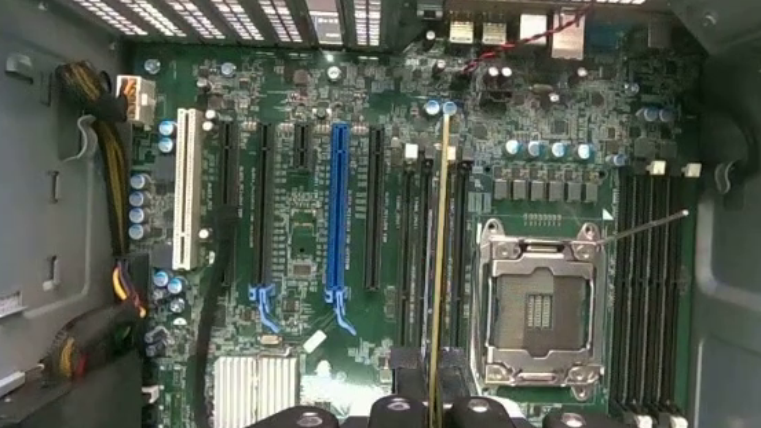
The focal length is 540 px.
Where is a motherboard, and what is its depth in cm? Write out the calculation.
Position in the image: (324, 147)
Opposite edges: (148, 254), (693, 224)
Apparent size = sqrt((693 - 148)**2 + (254 - 224)**2) = 546 px
Real size ~ 31.1 cm
Distance from the camera = focal length * real size / apparent size = 540 * 31.1 / 546 = 30.8 cm
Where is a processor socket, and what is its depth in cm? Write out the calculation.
Position in the image: (538, 292)
Opposite edges: (535, 385), (541, 238)
Apparent size = sqrt((541 - 535)**2 + (385 - 238)**2) = 147 px
Real size ~ 8.4 cm
Distance from the camera = focal length * real size / apparent size = 540 * 8.4 / 147 = 30.9 cm
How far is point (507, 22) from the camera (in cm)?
29.4
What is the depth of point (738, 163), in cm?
28.7
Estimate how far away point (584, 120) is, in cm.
31.2
